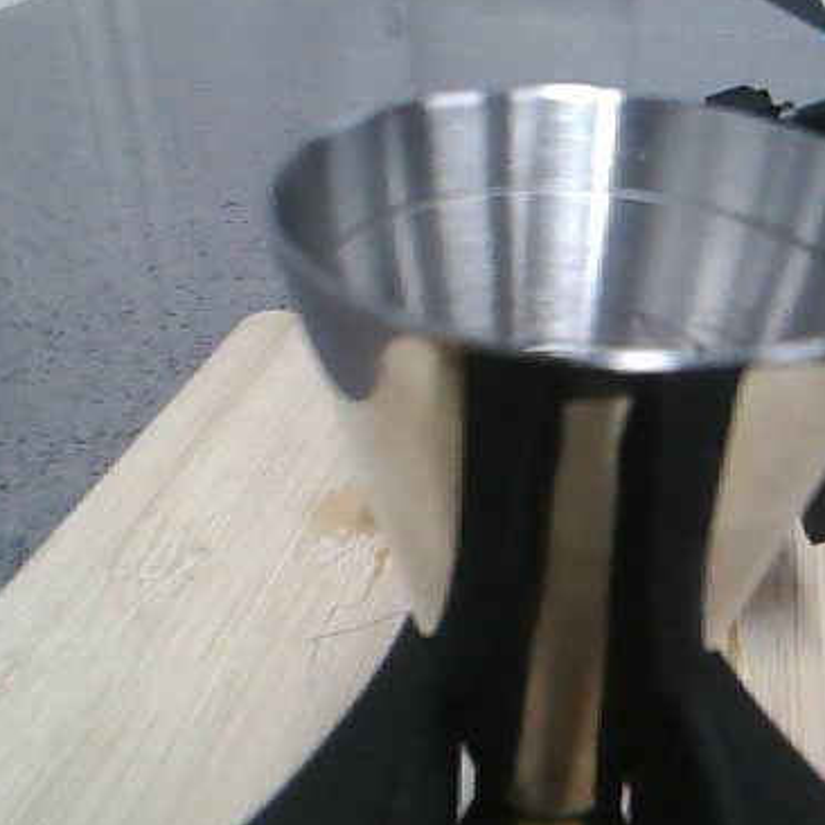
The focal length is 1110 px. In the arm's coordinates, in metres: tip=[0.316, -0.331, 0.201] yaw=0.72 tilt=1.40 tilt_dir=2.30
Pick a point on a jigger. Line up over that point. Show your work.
Jigger: at (607, 318)
Where the gripper would land: below the image
Error right in the image ≈ 0.005 m
Error up in the image ≈ 0.009 m
Image right, in the arm's axes = (cos(yaw), sin(yaw)) = (cos(0.72), sin(0.72)) = (0.752, 0.659)
Image up, in the arm's axes = (-sin(yaw), cos(yaw)) = (-0.659, 0.752)
Move = error right * image right + error up * image up = 0.005 * (0.752, 0.659) + 0.009 * (-0.659, 0.752) = (-0.002, 0.010) m
New position = tip + move = (0.316, -0.331) + (-0.002, 0.010) = (0.314, -0.321) m
Length of the move = sqrt((-0.002)^2 + 0.010^2) = 0.010 m
Already lined up (within 0.02 m)? 0.010 < 0.02, so yes
